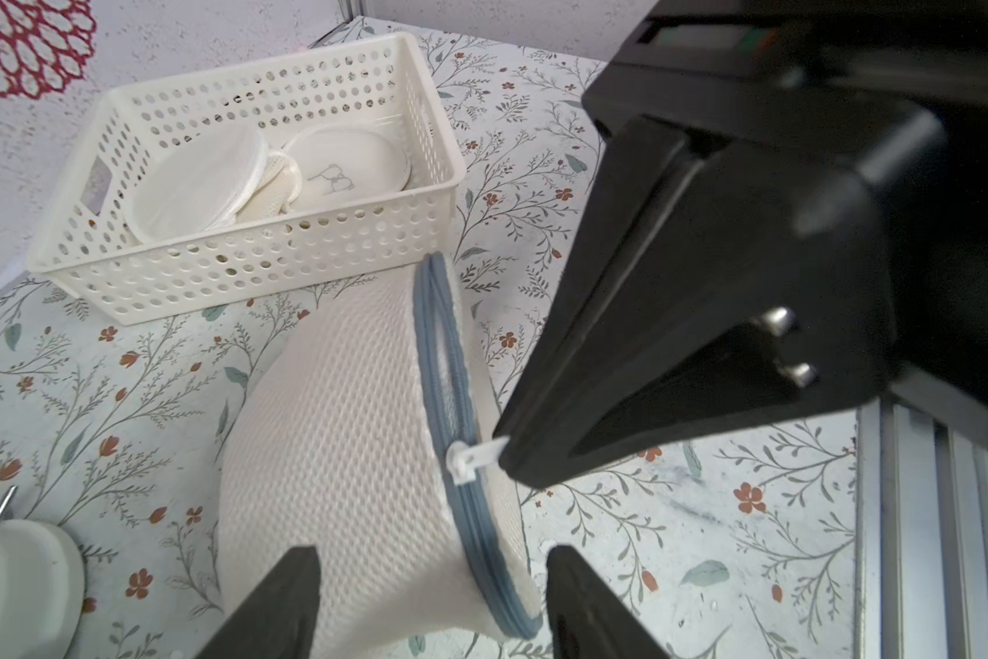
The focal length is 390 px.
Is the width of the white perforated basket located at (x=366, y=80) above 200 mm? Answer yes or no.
yes
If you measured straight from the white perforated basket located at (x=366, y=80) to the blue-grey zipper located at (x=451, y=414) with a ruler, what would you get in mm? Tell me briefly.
It's about 476 mm.
